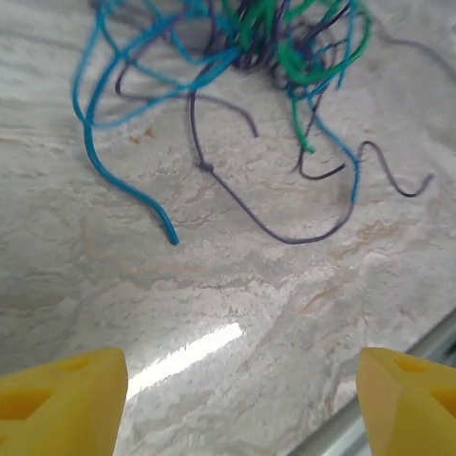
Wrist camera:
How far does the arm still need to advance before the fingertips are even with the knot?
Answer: Approximately 10.2 cm.
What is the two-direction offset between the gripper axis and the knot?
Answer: Left by 1.7 cm, up by 2.2 cm.
